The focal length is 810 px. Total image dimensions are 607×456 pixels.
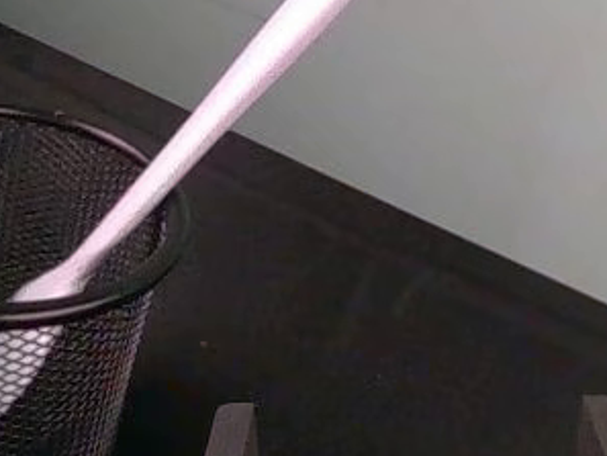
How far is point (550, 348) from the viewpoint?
1.246ft

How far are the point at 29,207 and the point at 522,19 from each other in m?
0.529

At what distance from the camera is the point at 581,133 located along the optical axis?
698 millimetres

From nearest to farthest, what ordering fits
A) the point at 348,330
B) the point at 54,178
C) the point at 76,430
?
the point at 76,430
the point at 54,178
the point at 348,330

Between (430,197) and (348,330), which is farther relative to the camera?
(430,197)

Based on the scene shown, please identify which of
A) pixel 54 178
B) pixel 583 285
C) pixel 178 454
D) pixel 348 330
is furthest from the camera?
pixel 583 285

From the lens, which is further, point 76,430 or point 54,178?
point 54,178

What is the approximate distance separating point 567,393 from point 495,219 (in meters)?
0.423

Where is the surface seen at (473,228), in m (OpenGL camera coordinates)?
(0.166, 0.001, -0.781)

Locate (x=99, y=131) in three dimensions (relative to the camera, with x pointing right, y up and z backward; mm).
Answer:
(-60, 29, -239)

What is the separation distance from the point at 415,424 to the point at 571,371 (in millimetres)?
92

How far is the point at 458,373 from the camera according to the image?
0.353m

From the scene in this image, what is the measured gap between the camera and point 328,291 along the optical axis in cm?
37.4

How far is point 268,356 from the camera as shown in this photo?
33.6 centimetres

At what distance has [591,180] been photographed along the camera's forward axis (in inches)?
28.18

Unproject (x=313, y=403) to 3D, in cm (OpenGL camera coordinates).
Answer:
(0.5, -6.7, -32.3)

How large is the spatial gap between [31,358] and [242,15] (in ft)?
2.028

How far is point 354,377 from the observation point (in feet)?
1.108

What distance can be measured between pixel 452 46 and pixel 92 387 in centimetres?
55.9

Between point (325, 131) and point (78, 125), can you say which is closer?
point (78, 125)

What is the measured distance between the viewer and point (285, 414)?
1.040ft

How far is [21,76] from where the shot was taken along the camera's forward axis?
1.451ft

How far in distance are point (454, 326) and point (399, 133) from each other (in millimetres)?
412
